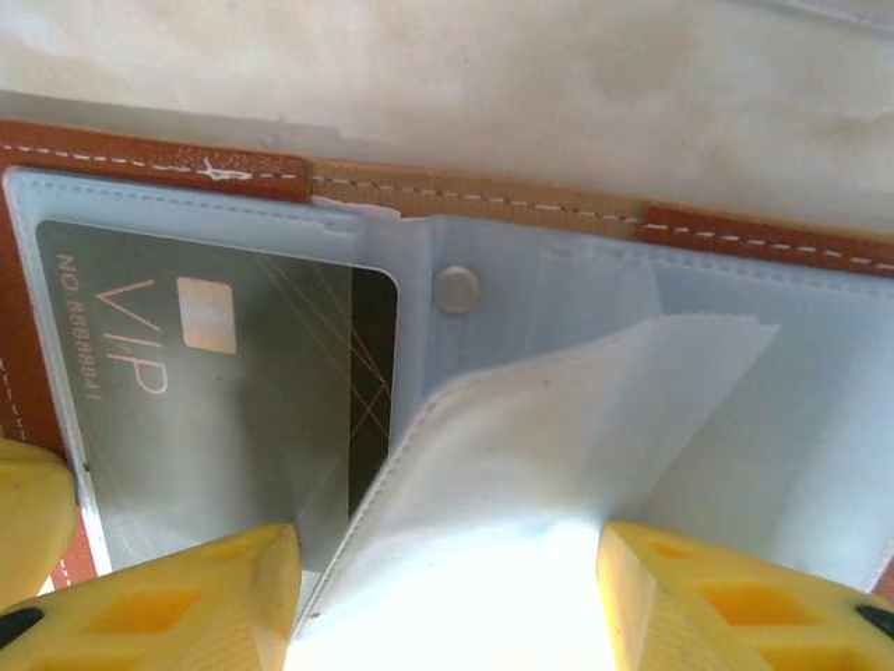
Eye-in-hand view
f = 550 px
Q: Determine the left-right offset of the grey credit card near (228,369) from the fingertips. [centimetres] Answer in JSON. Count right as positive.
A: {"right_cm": -3.5}
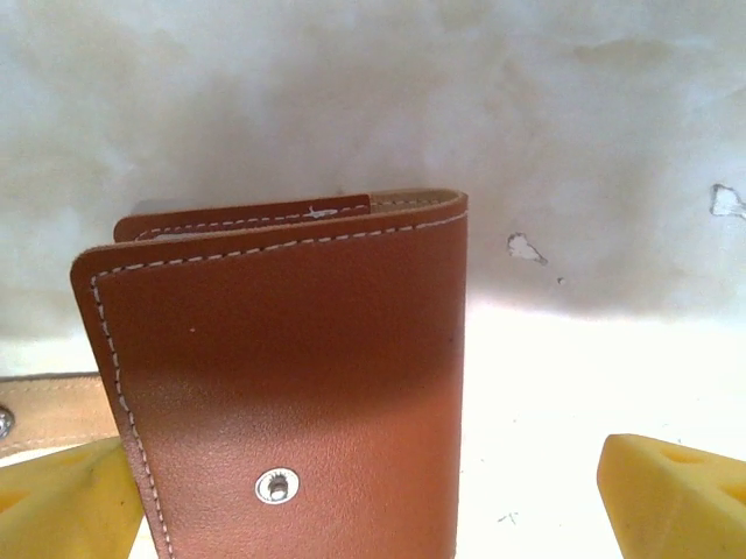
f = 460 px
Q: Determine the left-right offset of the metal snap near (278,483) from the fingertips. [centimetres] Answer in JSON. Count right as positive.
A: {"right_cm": -2.0}
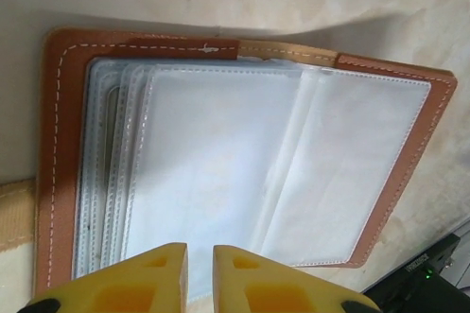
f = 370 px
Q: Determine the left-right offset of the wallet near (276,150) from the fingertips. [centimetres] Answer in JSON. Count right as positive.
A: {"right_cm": 2.7}
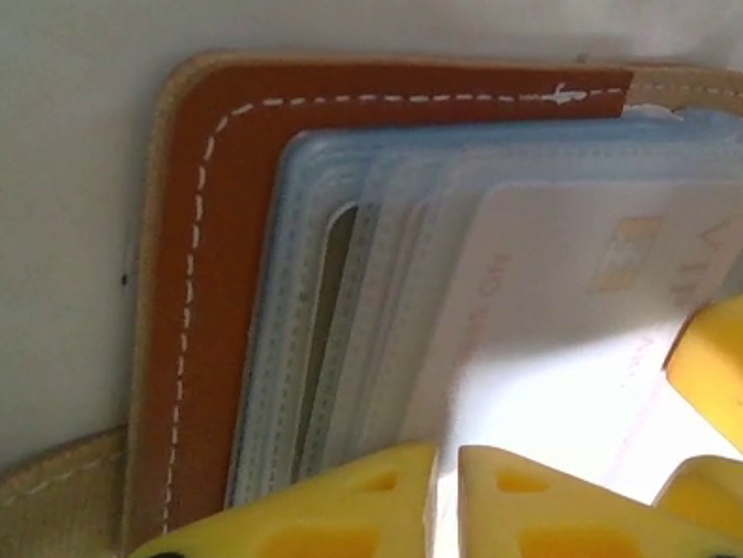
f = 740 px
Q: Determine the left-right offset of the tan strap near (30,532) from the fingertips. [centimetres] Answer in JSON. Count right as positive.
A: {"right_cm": -4.3}
